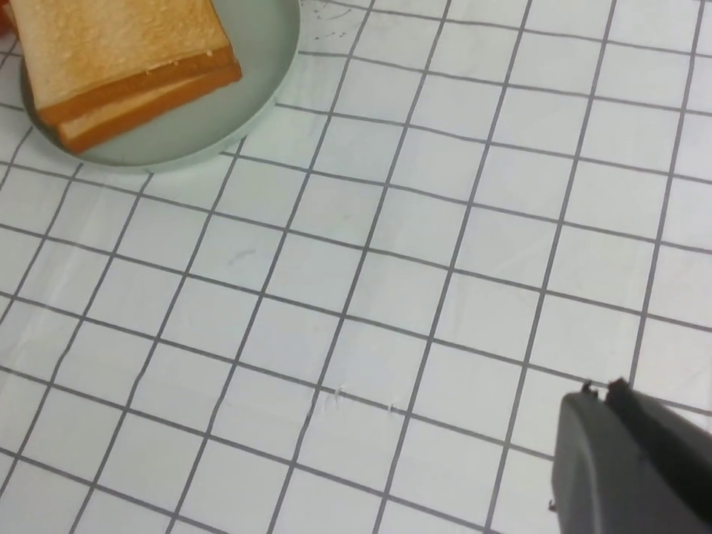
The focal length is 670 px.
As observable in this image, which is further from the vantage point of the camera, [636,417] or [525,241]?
[525,241]

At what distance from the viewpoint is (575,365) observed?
33.3 centimetres

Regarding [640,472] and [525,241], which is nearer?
[640,472]

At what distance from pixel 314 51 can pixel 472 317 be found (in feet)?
0.656

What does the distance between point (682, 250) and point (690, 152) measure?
5.6cm

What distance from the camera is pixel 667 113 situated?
0.373m

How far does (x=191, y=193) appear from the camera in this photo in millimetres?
404

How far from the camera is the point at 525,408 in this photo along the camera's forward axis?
0.328 meters

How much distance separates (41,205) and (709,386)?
1.263 feet

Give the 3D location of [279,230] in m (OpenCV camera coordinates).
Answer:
(-0.044, -0.021, 0.388)

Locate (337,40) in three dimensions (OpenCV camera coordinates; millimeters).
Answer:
(-12, -143, 428)

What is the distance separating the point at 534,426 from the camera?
325mm

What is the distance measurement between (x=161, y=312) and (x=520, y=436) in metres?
0.204

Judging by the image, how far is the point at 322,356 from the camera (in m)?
0.355

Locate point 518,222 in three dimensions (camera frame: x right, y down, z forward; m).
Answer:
(0.087, -0.024, 0.365)

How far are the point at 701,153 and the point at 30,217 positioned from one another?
1.272 ft

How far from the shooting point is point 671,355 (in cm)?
32.8

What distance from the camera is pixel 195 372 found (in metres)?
0.361

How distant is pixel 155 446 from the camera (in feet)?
1.143

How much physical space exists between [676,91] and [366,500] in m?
0.275

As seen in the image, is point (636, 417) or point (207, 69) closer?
point (636, 417)
